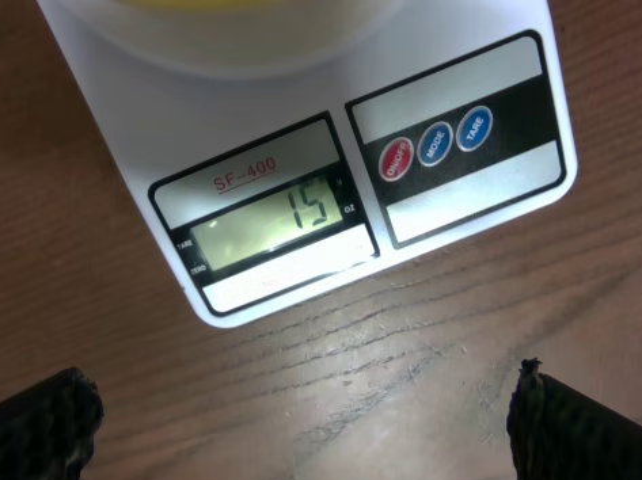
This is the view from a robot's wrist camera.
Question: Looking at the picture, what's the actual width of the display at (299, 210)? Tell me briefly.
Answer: The display at (299, 210) measures 0.7 in across.

